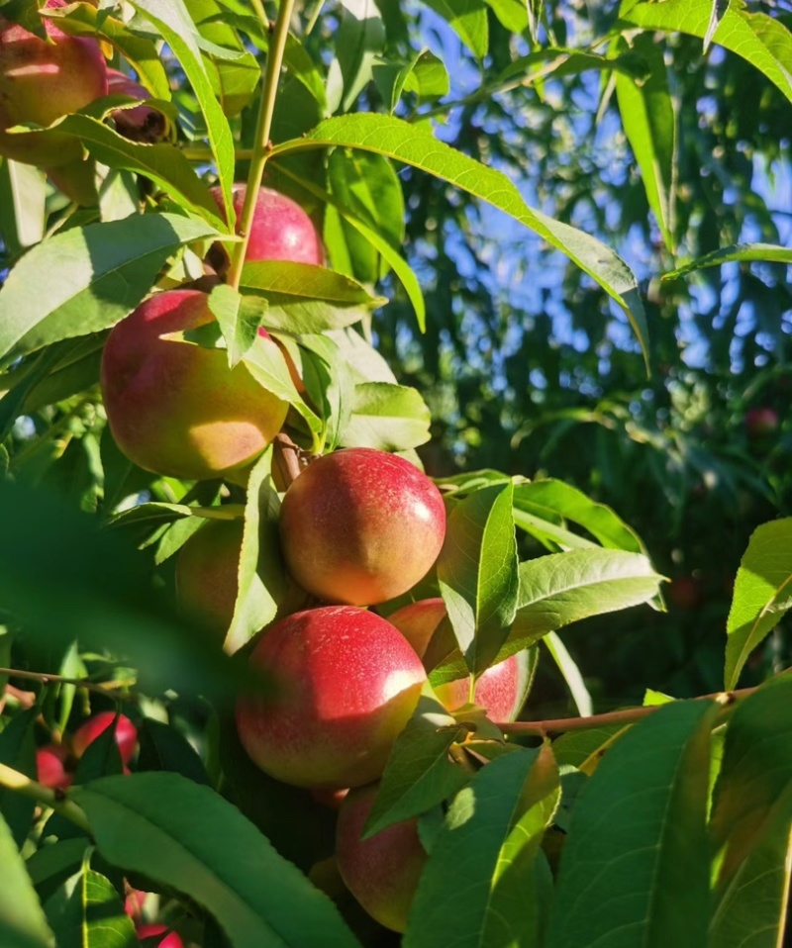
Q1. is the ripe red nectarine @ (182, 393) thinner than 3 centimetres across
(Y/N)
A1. N

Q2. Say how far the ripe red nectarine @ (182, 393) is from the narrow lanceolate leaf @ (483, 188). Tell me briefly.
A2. Straight line: 12.3 centimetres.

